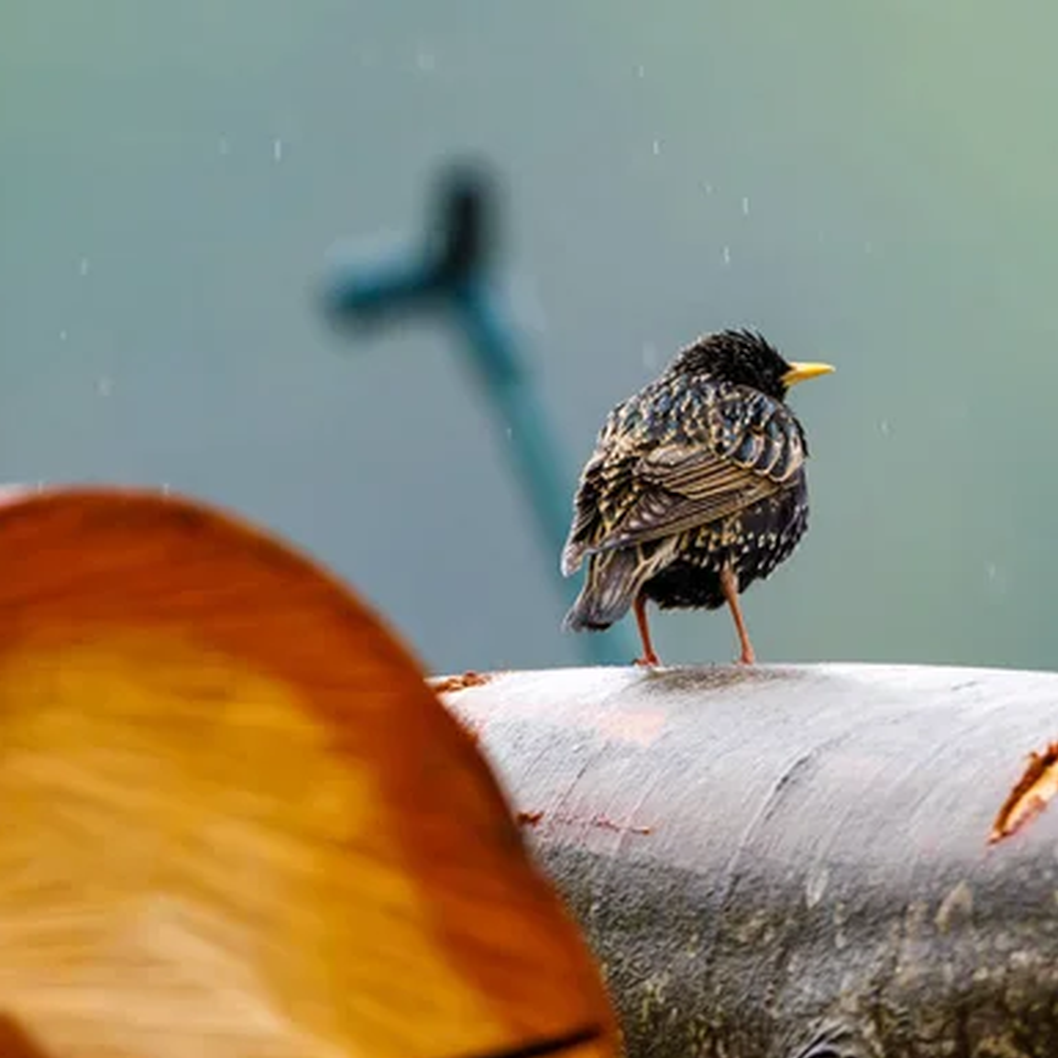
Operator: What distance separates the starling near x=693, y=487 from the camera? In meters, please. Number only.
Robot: 1.79
